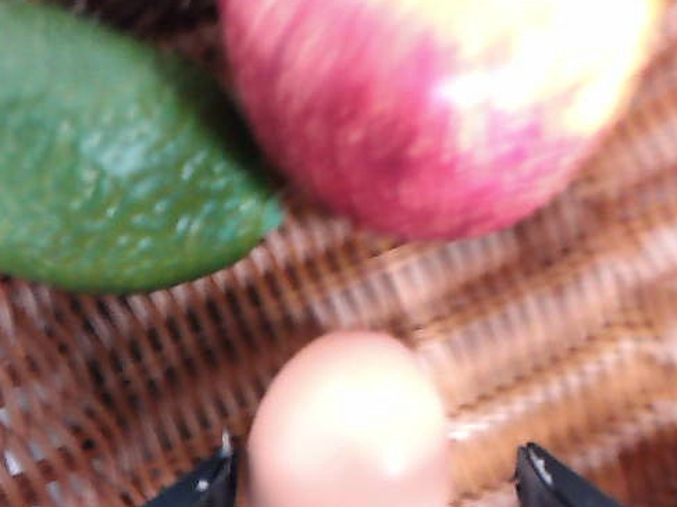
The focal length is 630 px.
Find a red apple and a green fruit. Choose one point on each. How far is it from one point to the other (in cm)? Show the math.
Red apple: pixel (430, 109), depth ≈ 8.8 cm
Green fruit: pixel (93, 164), depth ≈ 10.5 cm
Gap across the image ≈ 5.5 cm
Depth gap = 10.5 − 8.8 = 1.7 cm
Distance = √(gap across the image² + depth gap²) = √(5.5² + 1.7²) = 5.8 cm
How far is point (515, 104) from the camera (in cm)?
8.9
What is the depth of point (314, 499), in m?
0.12
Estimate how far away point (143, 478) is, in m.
0.16
